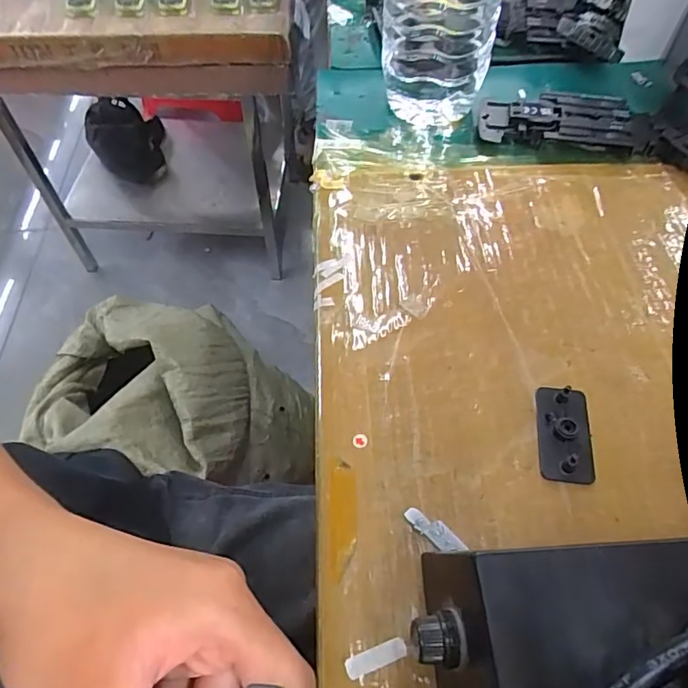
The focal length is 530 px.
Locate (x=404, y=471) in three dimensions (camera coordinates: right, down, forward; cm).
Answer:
(2.4, 5.1, 20.9)

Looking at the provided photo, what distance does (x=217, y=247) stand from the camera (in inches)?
53.08

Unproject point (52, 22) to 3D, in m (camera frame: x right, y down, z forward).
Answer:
(-0.510, -0.561, 0.920)

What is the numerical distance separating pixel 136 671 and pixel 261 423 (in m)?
0.695

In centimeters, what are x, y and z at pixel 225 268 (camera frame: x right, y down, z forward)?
(-29.9, -19.1, 132.9)

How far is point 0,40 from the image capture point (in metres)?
0.796

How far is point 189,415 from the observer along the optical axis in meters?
0.715

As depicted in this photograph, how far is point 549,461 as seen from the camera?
206 mm

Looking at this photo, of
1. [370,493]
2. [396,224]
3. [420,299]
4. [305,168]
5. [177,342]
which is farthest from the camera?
[305,168]

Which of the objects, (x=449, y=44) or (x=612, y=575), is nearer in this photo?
(x=612, y=575)

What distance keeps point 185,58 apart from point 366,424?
82.3 centimetres

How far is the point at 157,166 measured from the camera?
51.69 inches

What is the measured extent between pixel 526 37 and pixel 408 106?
11.1 cm

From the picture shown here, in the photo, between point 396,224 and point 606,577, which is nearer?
point 606,577

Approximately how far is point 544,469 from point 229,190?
117.8 cm

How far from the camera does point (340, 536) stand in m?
0.197

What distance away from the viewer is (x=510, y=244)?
0.273m

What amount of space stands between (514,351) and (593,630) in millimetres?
129

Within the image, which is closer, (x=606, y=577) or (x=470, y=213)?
(x=606, y=577)

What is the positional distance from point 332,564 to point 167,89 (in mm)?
906

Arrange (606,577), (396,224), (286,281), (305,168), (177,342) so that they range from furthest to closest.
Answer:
1. (305,168)
2. (286,281)
3. (177,342)
4. (396,224)
5. (606,577)

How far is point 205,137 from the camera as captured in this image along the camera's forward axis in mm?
1443

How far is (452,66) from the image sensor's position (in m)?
0.315
